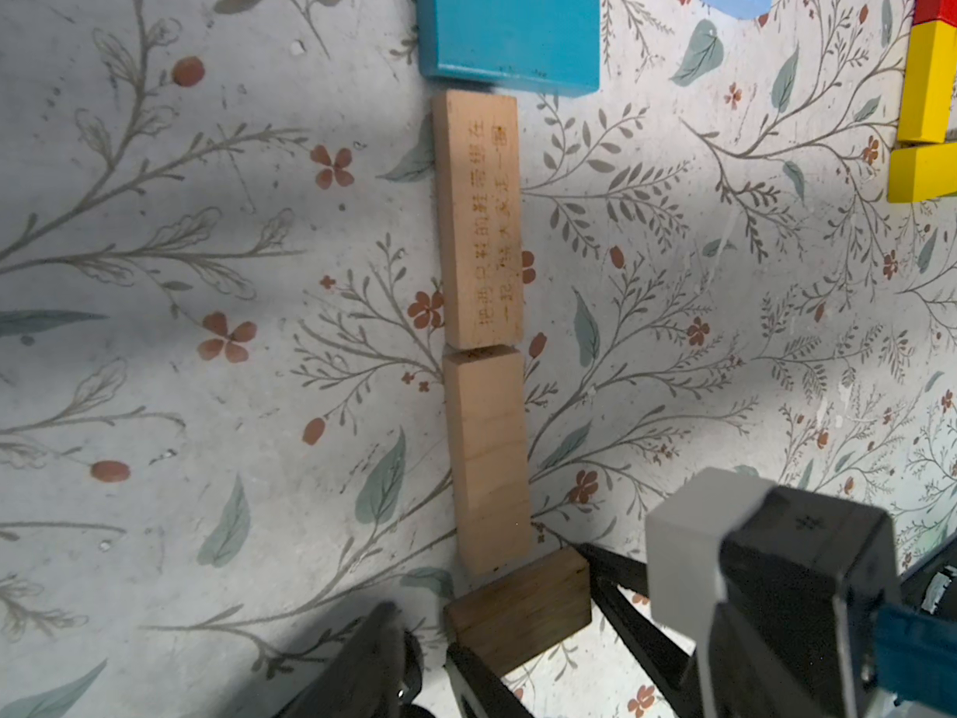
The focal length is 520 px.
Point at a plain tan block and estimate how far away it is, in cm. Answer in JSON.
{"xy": [492, 458], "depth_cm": 18.3}
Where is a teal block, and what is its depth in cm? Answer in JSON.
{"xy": [505, 24], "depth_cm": 15.7}
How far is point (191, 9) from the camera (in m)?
0.128
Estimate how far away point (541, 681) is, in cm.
23.2
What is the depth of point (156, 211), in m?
0.131
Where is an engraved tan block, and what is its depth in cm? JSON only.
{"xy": [478, 221], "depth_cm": 16.6}
